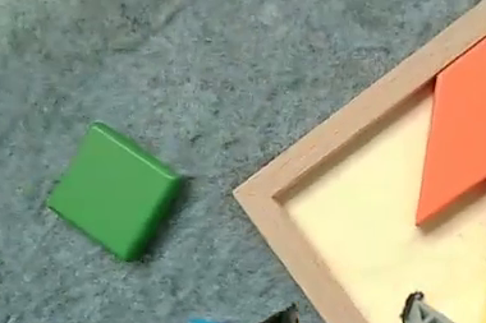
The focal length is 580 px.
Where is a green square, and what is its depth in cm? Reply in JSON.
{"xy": [115, 192], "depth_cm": 19.8}
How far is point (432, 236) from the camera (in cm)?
19.3
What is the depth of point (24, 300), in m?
0.214
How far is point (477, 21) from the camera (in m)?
0.182
